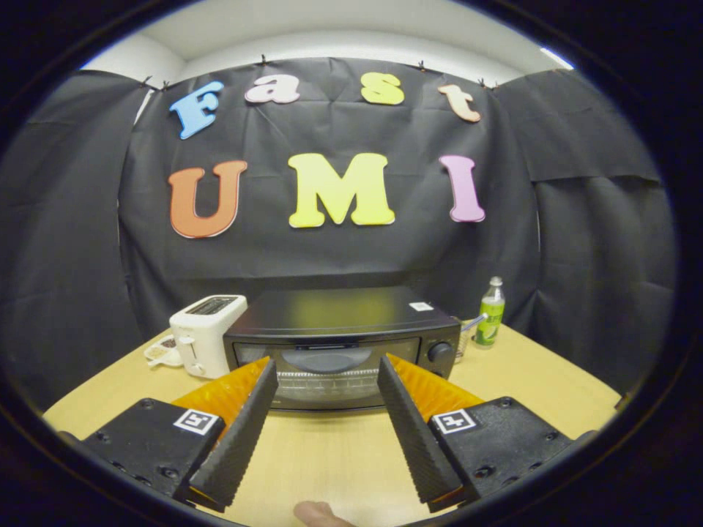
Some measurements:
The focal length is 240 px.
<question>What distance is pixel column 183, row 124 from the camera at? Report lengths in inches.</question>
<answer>25.7 in.</answer>
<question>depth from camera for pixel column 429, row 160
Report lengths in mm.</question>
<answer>788 mm.</answer>
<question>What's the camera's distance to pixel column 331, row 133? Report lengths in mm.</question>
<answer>759 mm.</answer>
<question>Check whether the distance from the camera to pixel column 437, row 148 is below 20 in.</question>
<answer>No.</answer>
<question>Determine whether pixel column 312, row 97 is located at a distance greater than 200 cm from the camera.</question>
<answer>No.</answer>
